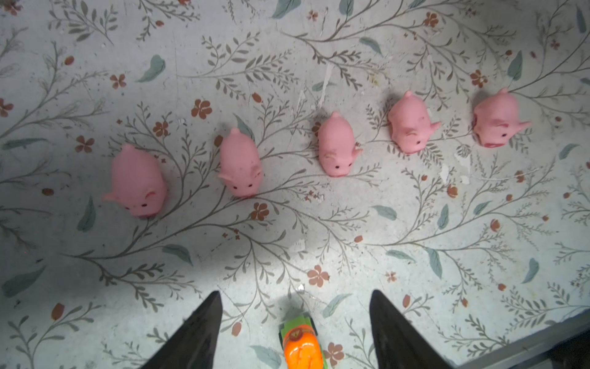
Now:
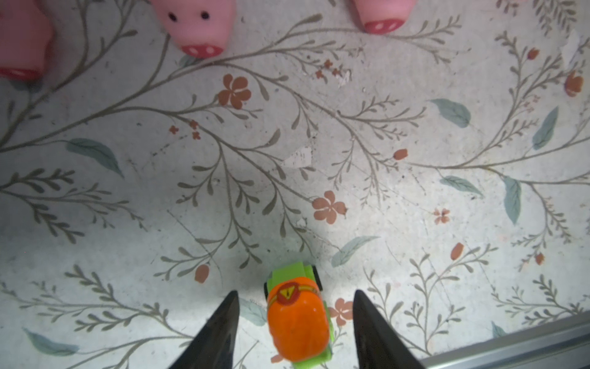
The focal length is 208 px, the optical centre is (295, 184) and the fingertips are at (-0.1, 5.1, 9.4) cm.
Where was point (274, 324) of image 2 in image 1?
[288, 356]
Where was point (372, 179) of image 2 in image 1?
[343, 255]
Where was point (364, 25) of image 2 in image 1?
[328, 172]
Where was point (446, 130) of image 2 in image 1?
[383, 223]
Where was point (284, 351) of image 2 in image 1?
out of view
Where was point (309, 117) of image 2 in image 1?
[302, 222]
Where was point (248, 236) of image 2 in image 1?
[267, 299]
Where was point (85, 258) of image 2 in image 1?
[161, 322]
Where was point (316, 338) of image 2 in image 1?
[316, 367]
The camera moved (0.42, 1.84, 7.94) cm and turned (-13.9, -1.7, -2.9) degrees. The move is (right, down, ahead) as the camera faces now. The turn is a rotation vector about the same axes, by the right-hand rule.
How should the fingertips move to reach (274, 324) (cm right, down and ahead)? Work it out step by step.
Match in image 1: (288, 356)
Lens distortion: small, but non-square pixels can throw off triangulation
Depth by eye ~ 8.6 cm
Right of the camera ~ -0.9 cm
Down from the camera ~ 5.4 cm
From the fingertips = (right, down, depth) - fingertips = (-0.9, 5.4, 8.6) - (-0.1, 5.1, 9.4) = (-0.8, 0.3, -0.8) cm
Between the fingers? yes
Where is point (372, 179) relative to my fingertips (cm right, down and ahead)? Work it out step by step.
Match in image 1: (343, 255)
Lens distortion: small
With the camera's turn undone = (343, 255) rotated by (13.9, 1.7, 2.9) degrees = (345, 205)
Parallax in x = 345 - 372 = -27 px
Pixels from centre = 345 - 295 = 50 px
Depth = (focal length * move right - pixels from centre * move ahead) / parallax = (208 * 0.42 - 50 * 7.94) / (-27) = (87.36 - 397) / (-27) = -309.64 / (-27) = 11.5 cm
Right of the camera = (x - centre x) * depth / focal length = (372 - 295) * 11.5 / 208 = 4.3 cm
Down from the camera = (y - centre y) * depth / focal length = (179 - 184) * 11.5 / 208 = -0.3 cm
From the fingertips = (right, down, depth) - fingertips = (4.3, -0.3, 11.5) - (-0.1, 5.1, 9.4) = (4.4, -5.4, 2.1) cm
Between the fingers? no
